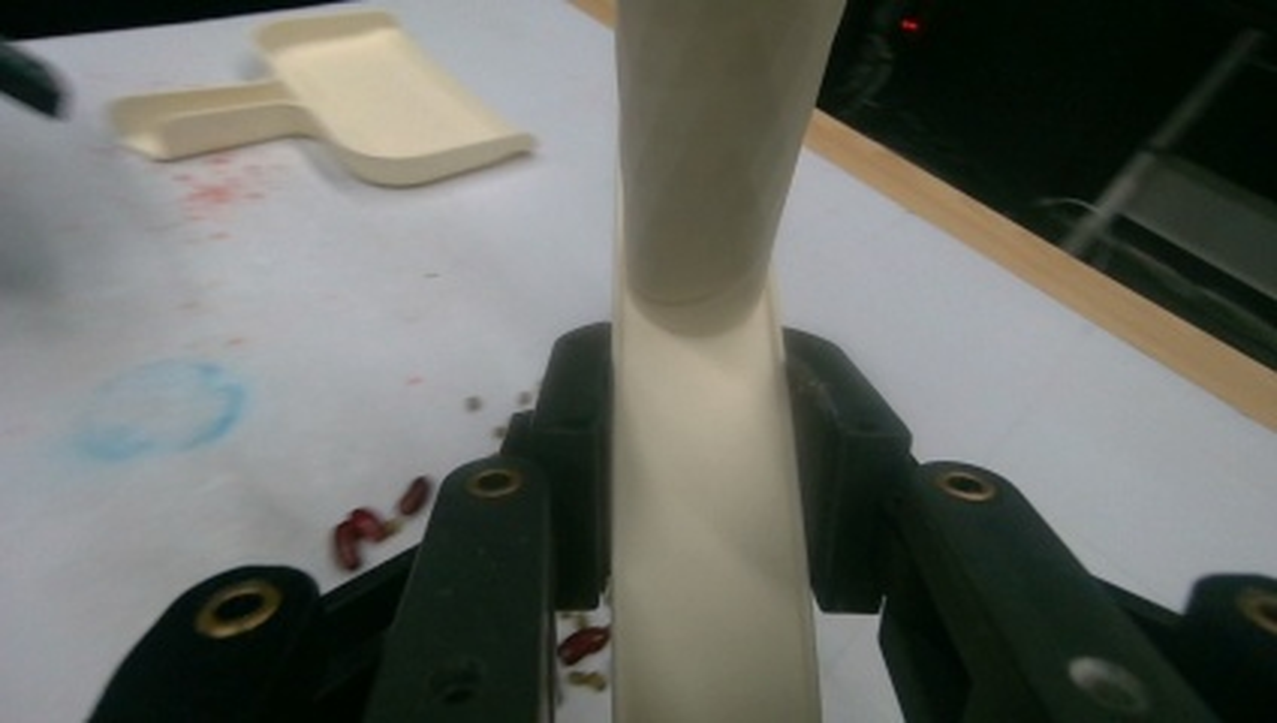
In terms of depth, which comes first from the camera: the handle at x=179, y=125 or the cream dustpan?

The handle

Planning a pinch grasp on the handle at x=179, y=125: how wide is it? Measure in millimeters. Roughly is fine. Write numbers in words.

Thirty-three millimetres

